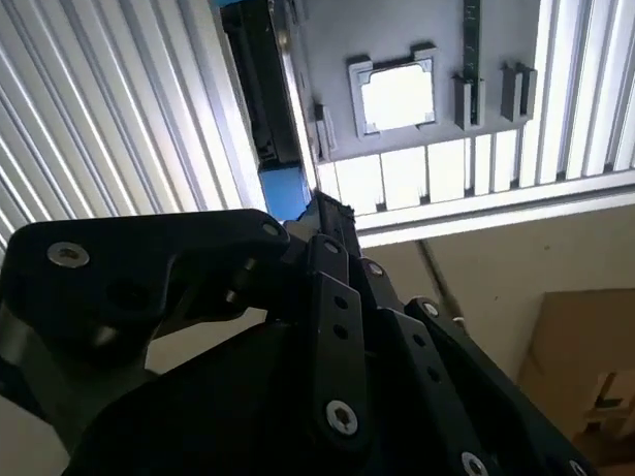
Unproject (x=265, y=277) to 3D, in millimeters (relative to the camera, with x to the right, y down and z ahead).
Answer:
(-13, 10, 103)

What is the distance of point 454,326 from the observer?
11.0 cm

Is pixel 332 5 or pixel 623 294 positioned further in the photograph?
pixel 623 294

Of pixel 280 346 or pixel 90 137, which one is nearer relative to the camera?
pixel 280 346

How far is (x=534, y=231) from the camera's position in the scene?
132.8 cm

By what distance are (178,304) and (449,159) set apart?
1.001 feet

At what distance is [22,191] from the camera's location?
358mm

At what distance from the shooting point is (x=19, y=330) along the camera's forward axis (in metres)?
0.062

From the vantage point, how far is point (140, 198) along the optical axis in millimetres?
363

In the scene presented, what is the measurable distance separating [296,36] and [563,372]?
5.260 ft

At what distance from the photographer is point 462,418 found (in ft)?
0.237

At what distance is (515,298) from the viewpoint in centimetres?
148.2

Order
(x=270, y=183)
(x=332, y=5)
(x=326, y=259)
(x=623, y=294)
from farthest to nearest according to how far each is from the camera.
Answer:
(x=623, y=294) → (x=332, y=5) → (x=270, y=183) → (x=326, y=259)

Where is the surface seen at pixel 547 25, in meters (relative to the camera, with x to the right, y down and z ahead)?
(0.166, -0.153, 0.293)

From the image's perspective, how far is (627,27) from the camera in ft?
0.967

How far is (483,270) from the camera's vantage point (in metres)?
1.411

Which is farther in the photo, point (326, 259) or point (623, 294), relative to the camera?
point (623, 294)

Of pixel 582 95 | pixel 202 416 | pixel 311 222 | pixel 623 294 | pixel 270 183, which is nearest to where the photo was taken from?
pixel 202 416

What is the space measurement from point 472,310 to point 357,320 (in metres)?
1.550

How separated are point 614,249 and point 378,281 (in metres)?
1.599

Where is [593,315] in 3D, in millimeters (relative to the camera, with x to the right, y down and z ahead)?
(995, 280, 1459)

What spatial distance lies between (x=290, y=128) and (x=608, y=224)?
1490mm

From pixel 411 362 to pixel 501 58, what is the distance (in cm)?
29.0
